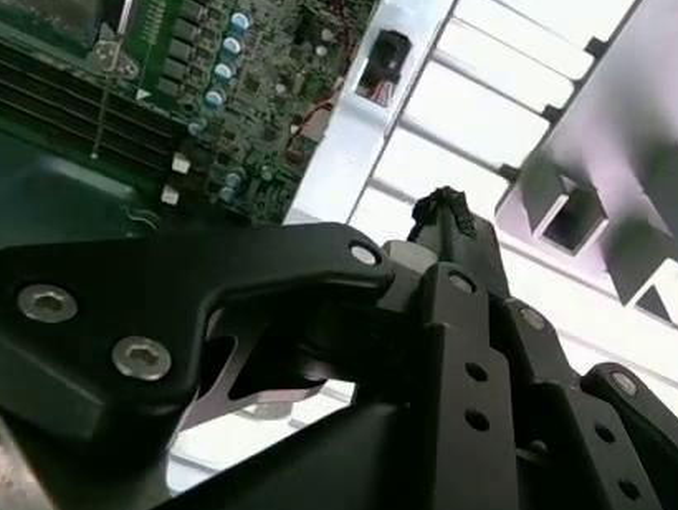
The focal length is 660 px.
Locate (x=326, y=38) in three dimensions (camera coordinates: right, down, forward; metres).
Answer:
(-0.005, -0.101, 0.312)

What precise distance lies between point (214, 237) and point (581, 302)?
0.34 metres

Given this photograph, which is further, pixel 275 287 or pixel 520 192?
pixel 520 192

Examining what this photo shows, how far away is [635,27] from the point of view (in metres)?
0.31

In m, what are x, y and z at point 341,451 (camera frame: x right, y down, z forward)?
(0.000, 0.024, 0.080)

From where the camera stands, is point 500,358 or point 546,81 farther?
point 546,81

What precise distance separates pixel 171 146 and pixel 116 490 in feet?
1.00

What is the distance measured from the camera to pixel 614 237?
36.9cm

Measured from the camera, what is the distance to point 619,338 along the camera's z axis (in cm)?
41.0

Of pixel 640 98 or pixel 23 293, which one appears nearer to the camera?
pixel 23 293

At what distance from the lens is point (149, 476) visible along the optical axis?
7.8 cm

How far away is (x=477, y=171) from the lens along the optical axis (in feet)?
1.20

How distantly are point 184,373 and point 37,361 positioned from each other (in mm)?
15

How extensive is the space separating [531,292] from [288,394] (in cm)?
31.6

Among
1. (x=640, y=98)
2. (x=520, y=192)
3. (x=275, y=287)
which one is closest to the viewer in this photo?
(x=275, y=287)

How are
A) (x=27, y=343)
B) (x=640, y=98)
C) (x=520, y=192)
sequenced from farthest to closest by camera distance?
(x=520, y=192), (x=640, y=98), (x=27, y=343)

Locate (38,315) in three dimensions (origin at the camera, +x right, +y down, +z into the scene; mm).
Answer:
(-34, 7, 78)

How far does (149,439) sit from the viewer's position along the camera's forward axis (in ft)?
0.25

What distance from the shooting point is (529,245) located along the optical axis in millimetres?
386

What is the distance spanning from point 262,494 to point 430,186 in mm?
318

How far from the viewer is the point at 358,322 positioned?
11.3cm

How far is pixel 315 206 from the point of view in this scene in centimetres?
20.0

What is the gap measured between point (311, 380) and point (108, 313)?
0.135 feet
